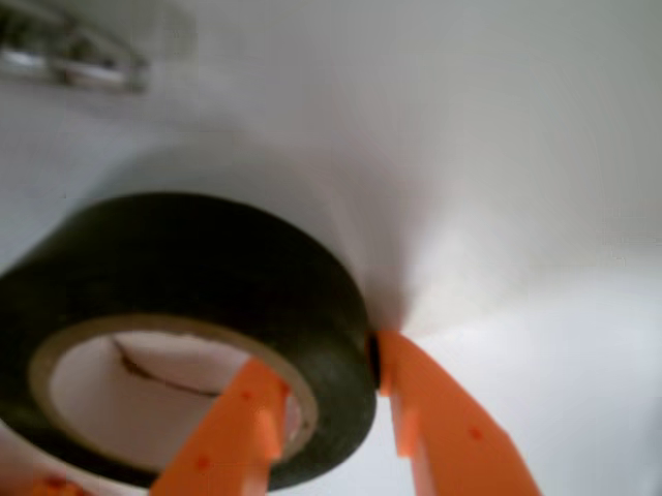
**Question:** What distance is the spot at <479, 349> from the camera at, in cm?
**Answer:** Looks like 7.2 cm.

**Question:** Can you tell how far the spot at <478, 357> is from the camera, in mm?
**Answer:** Around 73 mm.

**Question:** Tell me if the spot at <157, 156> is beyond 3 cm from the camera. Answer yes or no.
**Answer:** Yes.

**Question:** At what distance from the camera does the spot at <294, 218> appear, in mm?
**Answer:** 56 mm.

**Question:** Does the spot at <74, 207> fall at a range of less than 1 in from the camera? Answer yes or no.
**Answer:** No.

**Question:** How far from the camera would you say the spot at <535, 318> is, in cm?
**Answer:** The camera is 6.6 cm from the spot at <535, 318>.

